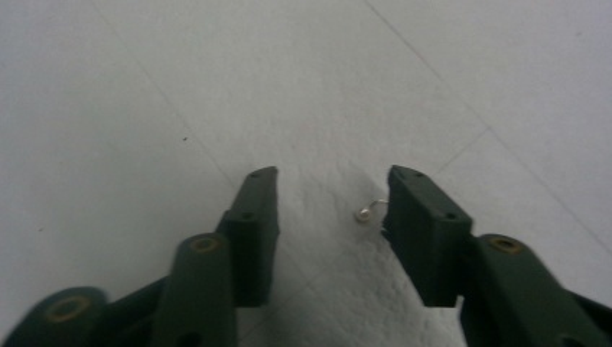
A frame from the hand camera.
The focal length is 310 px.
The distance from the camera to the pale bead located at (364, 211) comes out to 117 millimeters.
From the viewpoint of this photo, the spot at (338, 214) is 117 millimeters away.
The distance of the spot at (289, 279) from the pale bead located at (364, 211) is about 37 millimeters.
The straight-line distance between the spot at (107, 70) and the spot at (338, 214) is 110 millimeters.
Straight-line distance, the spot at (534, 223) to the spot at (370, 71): 85 millimeters.
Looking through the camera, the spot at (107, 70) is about 128 millimeters away.
